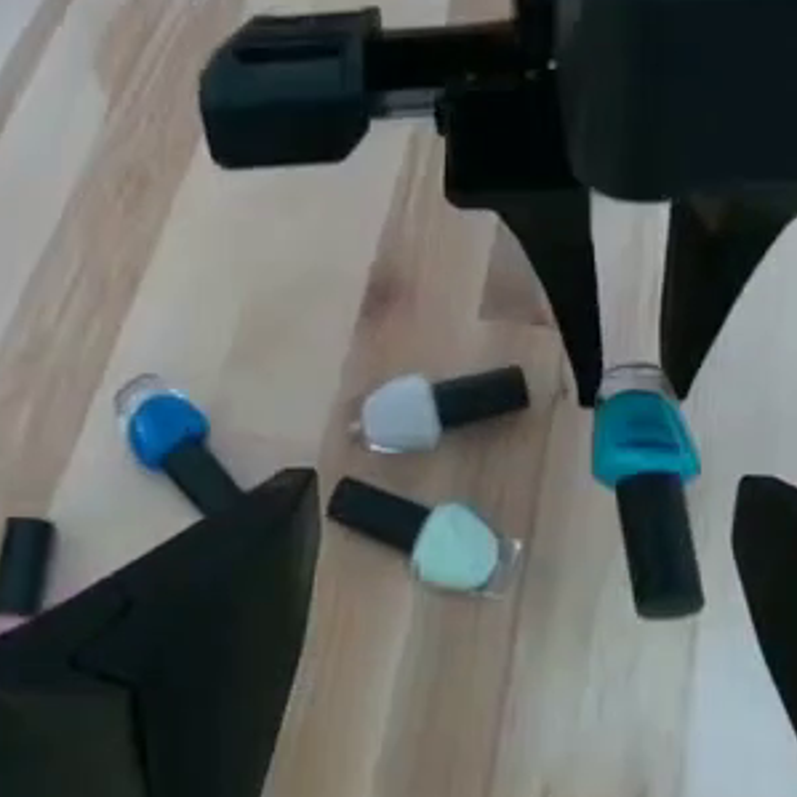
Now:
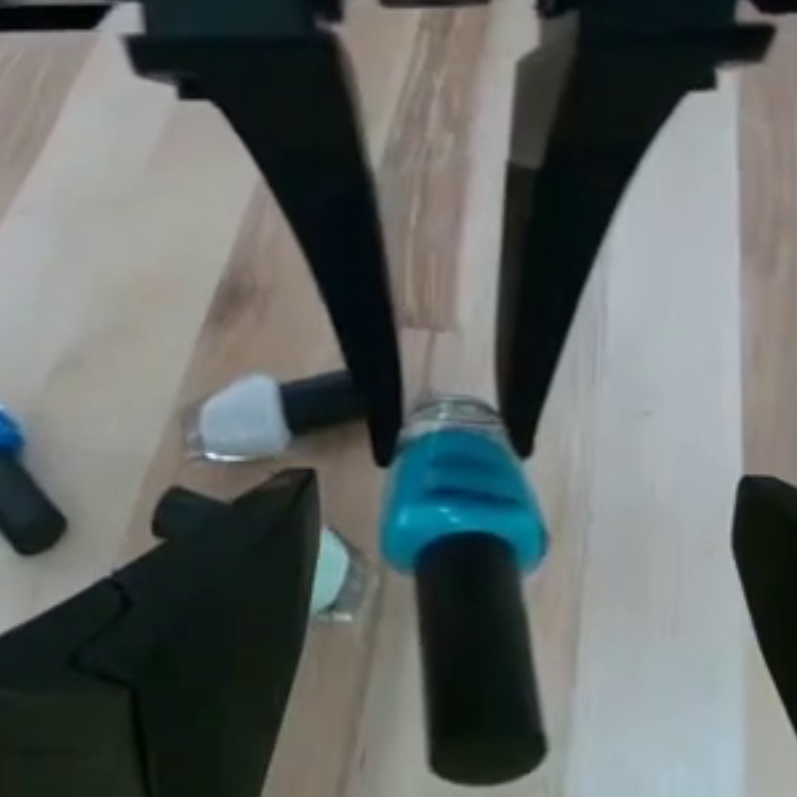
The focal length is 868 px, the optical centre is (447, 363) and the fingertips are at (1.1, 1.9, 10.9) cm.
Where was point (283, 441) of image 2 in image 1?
[436, 434]
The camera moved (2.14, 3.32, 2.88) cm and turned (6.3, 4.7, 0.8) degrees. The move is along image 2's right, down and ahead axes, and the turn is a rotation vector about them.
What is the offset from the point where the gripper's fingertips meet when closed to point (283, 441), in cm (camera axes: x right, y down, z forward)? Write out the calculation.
In image 1: (436, 434)
Lens distortion: small
With the camera's turn undone = (436, 434) rotated by (-6.3, -4.7, -0.8) degrees = (365, 533)
Shift in y = 533 − 441 = 92 px
Pixels from centre = 533 − 363 = 170 px
Depth = (focal length × move down − pixels from centre × move ahead) / shift = (868 × 3.32 − 170 × 2.88) / 92 = (2881.76 − 489.6) / 92 = 2392.16 / 92 = 26.0 cm
Right of the camera = (x − centre x) × depth / focal length = (283 − 447) × 26.0 / 868 = -4.9 cm
Down from the camera = (y − centre y) × depth / focal length = (441 − 363) × 26.0 / 868 = 2.3 cm
Offset = (right, down, depth) − fingertips = (-4.9, 2.3, 26.0) − (1.1, 1.9, 10.9) = (-6.0, 0.4, 15.1) cm
Would closing now pinch that exact spot? no
